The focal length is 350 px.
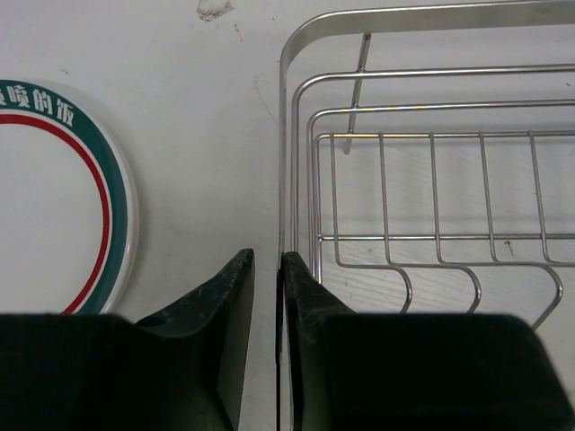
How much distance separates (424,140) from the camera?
239mm

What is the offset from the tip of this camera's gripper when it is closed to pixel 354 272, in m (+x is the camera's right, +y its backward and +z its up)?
(0.054, -0.083, -0.019)

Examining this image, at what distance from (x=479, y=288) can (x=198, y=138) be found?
0.700 ft

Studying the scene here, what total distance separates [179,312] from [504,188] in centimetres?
23.1

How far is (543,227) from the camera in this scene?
225 mm

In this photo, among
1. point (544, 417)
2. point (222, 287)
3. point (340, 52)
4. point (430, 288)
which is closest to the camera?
point (544, 417)

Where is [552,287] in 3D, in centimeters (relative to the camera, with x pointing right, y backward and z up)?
(17.3, -22.1, -4.4)

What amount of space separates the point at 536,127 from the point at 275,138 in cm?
17.6

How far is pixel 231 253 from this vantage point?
23.9 centimetres

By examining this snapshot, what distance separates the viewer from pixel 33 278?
23.7cm

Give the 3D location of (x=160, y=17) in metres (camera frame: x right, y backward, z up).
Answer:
(-0.090, -0.262, 0.151)

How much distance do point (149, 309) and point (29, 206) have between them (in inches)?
4.34

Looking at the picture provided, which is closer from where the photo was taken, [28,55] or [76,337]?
[76,337]

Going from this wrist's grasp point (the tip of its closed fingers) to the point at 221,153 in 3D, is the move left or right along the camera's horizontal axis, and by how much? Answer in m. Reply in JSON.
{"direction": "left", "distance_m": 0.036}

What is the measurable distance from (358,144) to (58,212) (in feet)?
0.690

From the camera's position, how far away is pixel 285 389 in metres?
0.227

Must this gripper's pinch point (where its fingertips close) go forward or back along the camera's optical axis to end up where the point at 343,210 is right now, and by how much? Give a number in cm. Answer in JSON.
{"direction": "forward", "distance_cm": 8.8}

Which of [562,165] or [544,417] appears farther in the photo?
[562,165]

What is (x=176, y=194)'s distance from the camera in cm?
24.6

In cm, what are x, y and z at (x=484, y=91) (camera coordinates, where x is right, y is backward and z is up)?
(14.0, -23.9, 8.7)

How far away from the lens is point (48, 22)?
26.8cm

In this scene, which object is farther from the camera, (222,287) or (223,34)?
(223,34)

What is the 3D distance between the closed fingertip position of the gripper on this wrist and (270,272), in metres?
0.088

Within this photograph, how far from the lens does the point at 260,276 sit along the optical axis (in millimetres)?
236

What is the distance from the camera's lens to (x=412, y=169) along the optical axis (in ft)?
0.777

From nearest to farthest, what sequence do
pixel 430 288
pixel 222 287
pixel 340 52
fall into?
1. pixel 222 287
2. pixel 430 288
3. pixel 340 52

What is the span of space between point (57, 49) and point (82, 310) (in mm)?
196
